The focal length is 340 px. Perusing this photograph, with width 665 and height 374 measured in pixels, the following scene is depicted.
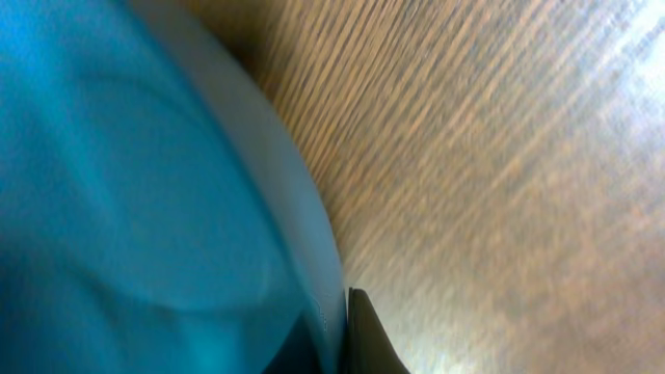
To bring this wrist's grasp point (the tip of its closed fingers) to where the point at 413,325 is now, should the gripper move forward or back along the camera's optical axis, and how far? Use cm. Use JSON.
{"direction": "forward", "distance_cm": 3.2}

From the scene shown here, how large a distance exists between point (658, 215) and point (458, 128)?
0.189 ft

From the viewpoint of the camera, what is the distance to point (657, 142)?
0.275ft

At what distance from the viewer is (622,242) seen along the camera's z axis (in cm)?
9.5

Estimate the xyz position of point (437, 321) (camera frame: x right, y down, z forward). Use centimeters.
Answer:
(4.0, 5.0, 12.3)

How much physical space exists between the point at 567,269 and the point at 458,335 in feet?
0.144

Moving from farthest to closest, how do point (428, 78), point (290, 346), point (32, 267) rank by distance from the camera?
1. point (32, 267)
2. point (428, 78)
3. point (290, 346)

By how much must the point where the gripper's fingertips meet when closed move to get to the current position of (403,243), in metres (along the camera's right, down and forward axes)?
(0.025, -0.015, 0.020)

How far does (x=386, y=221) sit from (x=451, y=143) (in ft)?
0.109

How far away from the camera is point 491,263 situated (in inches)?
4.27

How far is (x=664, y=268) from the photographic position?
0.311 ft

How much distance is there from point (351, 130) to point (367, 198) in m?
0.023

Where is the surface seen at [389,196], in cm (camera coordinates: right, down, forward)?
(1.9, 0.4, 11.0)

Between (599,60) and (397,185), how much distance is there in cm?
5.9

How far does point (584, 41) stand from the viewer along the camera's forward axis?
0.080 meters

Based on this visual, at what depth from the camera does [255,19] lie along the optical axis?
0.326ft

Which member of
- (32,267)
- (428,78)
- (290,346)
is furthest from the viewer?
(32,267)

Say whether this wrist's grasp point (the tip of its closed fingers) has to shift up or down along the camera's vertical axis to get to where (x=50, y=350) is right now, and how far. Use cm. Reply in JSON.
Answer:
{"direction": "down", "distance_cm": 4.5}

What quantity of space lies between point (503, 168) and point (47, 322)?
0.686ft

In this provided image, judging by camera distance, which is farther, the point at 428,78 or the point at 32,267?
the point at 32,267

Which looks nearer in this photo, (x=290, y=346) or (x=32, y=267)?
(x=290, y=346)

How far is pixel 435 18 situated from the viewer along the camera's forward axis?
0.284 ft

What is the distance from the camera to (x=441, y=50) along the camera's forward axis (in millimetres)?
89

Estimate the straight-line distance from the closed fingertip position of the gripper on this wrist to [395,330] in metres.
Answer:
0.049

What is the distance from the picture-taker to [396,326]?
13.0cm

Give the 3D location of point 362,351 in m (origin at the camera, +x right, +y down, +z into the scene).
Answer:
(0.006, 0.031, 0.063)

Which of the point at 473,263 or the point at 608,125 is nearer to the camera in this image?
the point at 608,125
